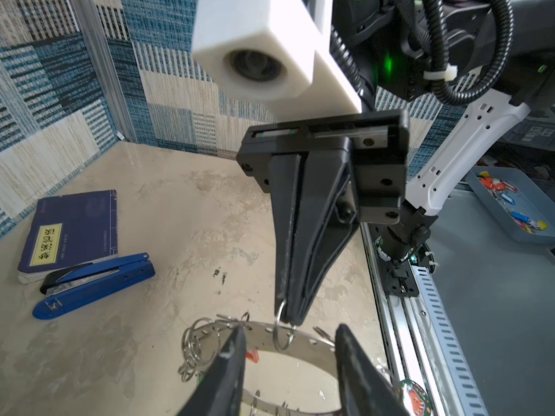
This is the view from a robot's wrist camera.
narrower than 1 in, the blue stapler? nope
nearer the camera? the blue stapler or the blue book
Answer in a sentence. I'd say the blue stapler.
